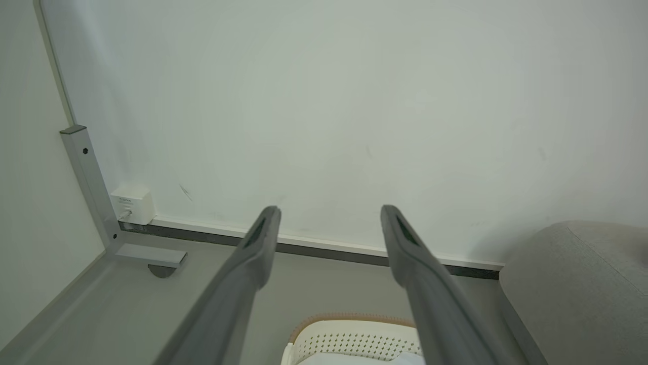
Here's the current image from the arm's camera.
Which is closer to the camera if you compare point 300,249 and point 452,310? point 452,310
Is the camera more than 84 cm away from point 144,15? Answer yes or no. no
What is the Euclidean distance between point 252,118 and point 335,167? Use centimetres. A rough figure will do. around 23 cm
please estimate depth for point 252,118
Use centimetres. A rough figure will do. around 57 cm
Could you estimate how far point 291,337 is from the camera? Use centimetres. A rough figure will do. around 41 cm
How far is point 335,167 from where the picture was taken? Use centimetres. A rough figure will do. around 63 cm
